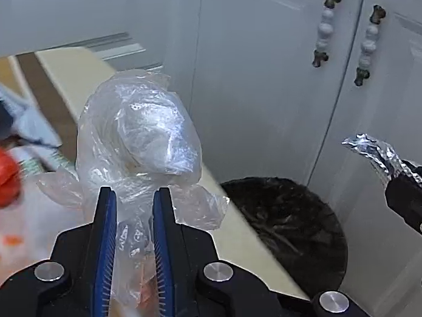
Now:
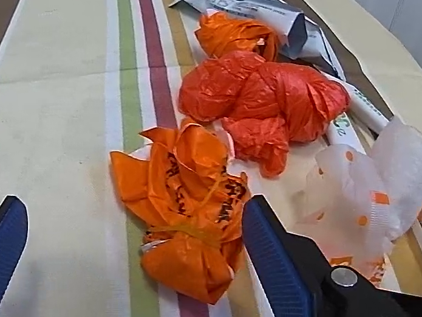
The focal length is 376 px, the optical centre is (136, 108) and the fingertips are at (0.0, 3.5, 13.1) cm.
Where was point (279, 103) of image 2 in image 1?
out of view
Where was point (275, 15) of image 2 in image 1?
out of view
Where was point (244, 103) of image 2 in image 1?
out of view
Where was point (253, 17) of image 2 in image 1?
out of view
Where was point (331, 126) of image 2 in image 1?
[22, 189]
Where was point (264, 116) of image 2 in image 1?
out of view
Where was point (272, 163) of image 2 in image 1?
out of view
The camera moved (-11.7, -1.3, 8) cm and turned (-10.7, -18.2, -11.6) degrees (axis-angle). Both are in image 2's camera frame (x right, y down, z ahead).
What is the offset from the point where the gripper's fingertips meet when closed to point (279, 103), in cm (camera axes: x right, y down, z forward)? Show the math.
In image 1: out of view, so can't triangulate
Depth ≈ 18.5 cm
Right of the camera ≈ 7.4 cm
Down from the camera ≈ -0.3 cm
Offset = (right, down, depth) − fingertips = (7.4, -0.3, 18.5) − (0.0, 3.5, 13.1) = (7.4, -3.8, 5.4) cm
Between the fingers? no
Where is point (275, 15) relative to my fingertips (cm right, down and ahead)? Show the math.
In image 1: out of view, so can't triangulate
Depth ≈ 23.8 cm
Right of the camera ≈ 9.5 cm
Down from the camera ≈ -6.3 cm
Offset = (right, down, depth) − fingertips = (9.5, -6.3, 23.8) − (0.0, 3.5, 13.1) = (9.5, -9.8, 10.7) cm
Between the fingers? no
